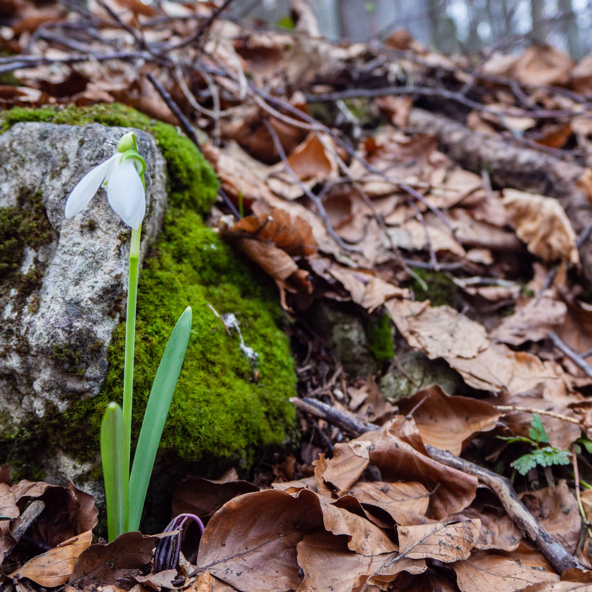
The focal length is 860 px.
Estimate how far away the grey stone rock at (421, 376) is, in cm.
45.9
